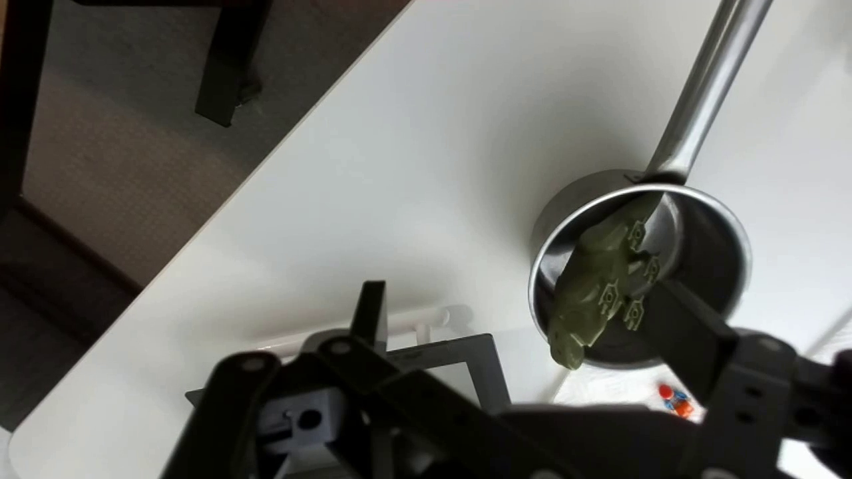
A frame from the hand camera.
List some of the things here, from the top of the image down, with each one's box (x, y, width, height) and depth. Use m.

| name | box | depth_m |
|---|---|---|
| metal saucepan | [528, 0, 243, 369] | 0.378 |
| green toy crocodile | [548, 193, 114, 177] | 0.357 |
| white cloth | [553, 365, 151, 57] | 0.493 |

